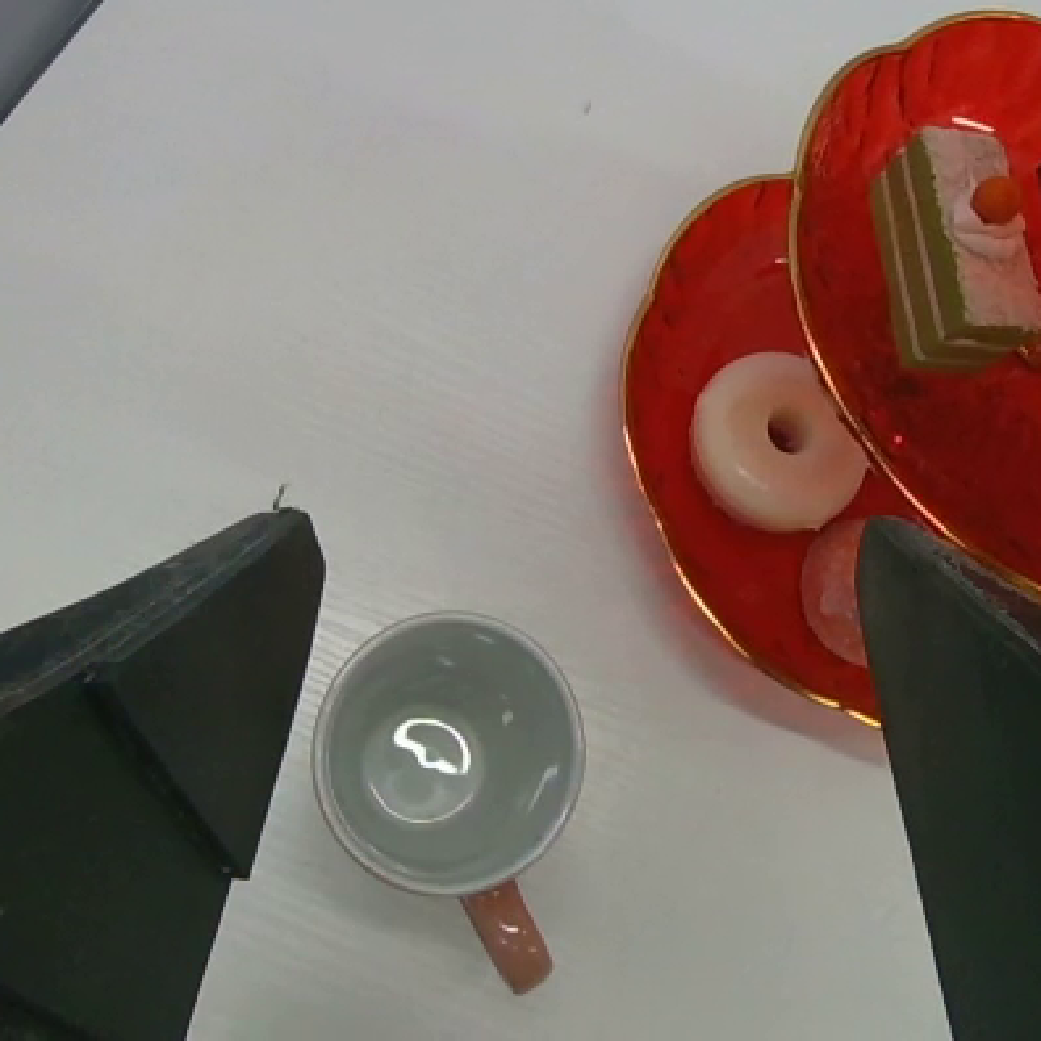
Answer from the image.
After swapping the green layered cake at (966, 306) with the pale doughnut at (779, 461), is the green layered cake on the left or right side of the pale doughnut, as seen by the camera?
Left.
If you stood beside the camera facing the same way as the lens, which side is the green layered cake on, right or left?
Right.
